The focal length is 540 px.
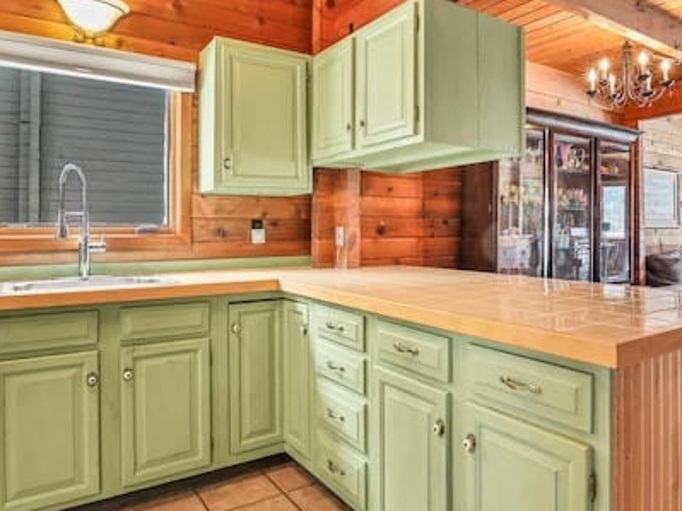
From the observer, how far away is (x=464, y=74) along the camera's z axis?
7.43ft

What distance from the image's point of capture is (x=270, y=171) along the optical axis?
114 inches

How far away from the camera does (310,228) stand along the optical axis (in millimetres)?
3357

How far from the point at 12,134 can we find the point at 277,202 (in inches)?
51.9

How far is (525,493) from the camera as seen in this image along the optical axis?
134 centimetres

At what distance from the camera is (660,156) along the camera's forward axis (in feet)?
18.9

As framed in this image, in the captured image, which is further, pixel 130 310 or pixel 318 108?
pixel 318 108

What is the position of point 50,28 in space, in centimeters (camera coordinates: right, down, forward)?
(-139, -110, 272)

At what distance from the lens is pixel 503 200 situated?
3.45 m

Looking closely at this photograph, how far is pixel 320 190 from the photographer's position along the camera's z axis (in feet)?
10.4

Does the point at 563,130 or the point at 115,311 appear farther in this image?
the point at 563,130

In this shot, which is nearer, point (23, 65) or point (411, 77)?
point (411, 77)

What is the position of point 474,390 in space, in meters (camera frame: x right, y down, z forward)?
(0.38, 0.38, 1.51)

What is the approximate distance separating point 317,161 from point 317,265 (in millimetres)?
628

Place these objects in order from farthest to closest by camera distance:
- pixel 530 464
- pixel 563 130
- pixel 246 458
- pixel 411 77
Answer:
pixel 563 130, pixel 246 458, pixel 411 77, pixel 530 464

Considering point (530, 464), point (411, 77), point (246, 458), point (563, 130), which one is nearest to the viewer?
point (530, 464)

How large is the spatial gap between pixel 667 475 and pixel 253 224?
2441 mm

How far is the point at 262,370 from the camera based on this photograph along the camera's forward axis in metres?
2.61

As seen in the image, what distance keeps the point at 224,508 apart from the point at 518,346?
1642 millimetres

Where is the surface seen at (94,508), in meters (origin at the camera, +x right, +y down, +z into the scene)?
(-0.99, 1.03, 2.41)

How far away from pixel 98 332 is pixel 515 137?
1956 mm

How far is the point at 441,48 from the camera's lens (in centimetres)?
219

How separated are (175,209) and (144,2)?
109cm
